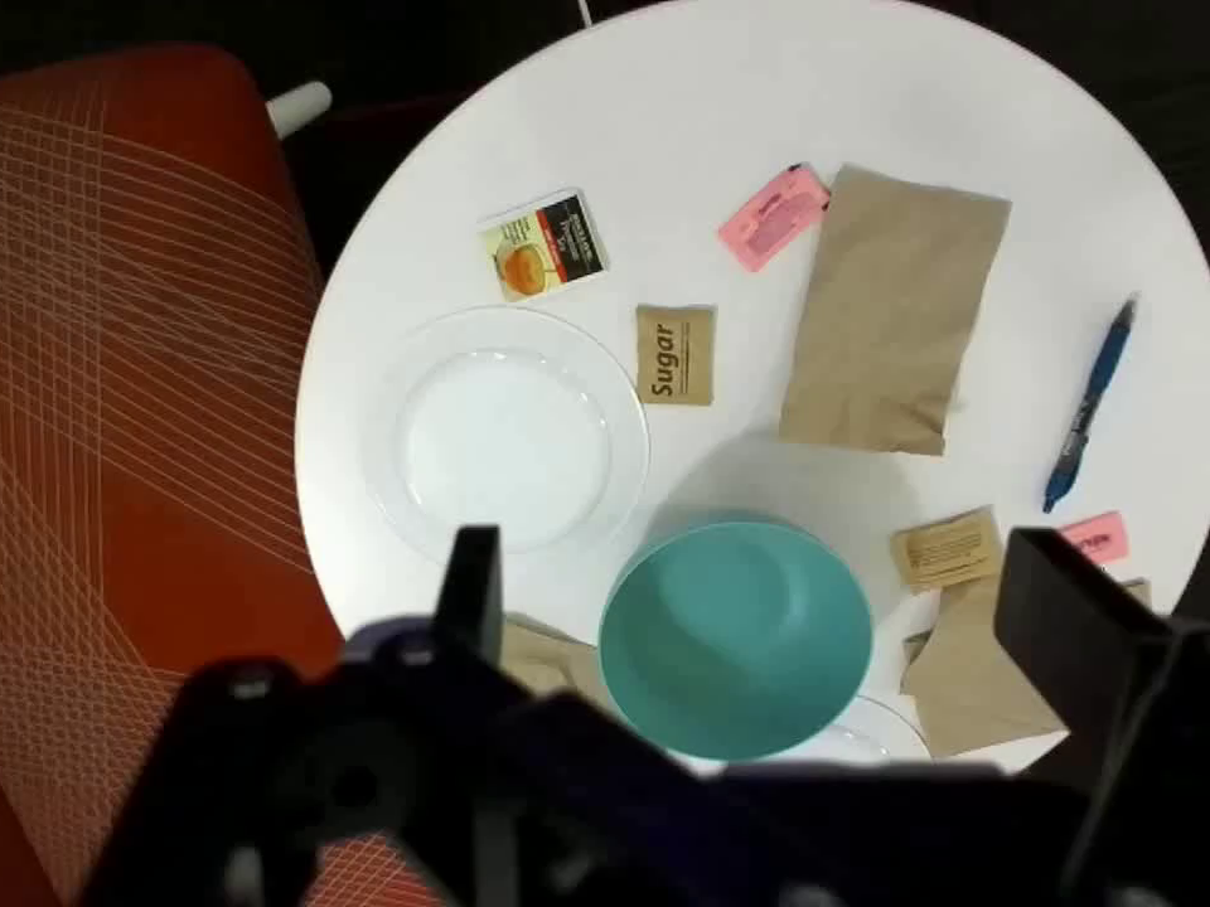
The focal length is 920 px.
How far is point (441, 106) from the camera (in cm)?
120.3
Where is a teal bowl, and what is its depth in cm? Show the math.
Position in the image: (737, 643)
Edge pixels: (613, 700), (856, 579)
Size in the image = sqrt((856 - 613)**2 + (700 - 579)**2) = 271 px
Actual size ~ 17.0 cm
Depth = focal length * actual size / size in the image = 920 * 17.0 / 271 = 57.7 cm
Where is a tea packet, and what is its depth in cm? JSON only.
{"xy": [545, 247], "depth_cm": 55.4}
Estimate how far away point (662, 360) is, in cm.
57.4
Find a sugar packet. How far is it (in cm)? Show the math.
Position in the image: (676, 355)
Edge pixels: (673, 405), (676, 308)
Size in the image = sqrt((676 - 673)**2 + (405 - 308)**2) = 97 px
Actual size ~ 6.1 cm
Depth = focal length * actual size / size in the image = 920 * 6.1 / 97 = 57.9 cm
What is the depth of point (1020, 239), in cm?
54.7
